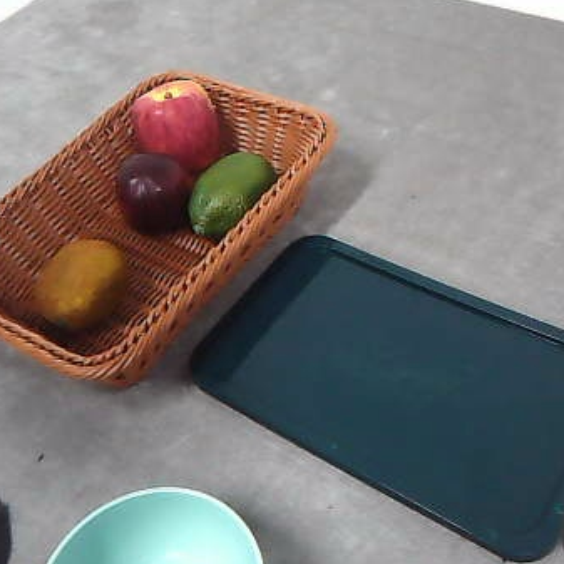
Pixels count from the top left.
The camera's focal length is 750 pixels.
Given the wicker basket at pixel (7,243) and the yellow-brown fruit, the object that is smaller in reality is the yellow-brown fruit.
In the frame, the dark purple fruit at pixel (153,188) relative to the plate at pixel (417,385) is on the left.
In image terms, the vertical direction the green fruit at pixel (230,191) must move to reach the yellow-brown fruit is down.
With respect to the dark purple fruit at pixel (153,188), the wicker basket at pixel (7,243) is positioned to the left in the frame.
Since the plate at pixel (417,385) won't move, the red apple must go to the right in the image to meet it.
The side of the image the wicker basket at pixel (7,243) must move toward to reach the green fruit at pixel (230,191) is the right.
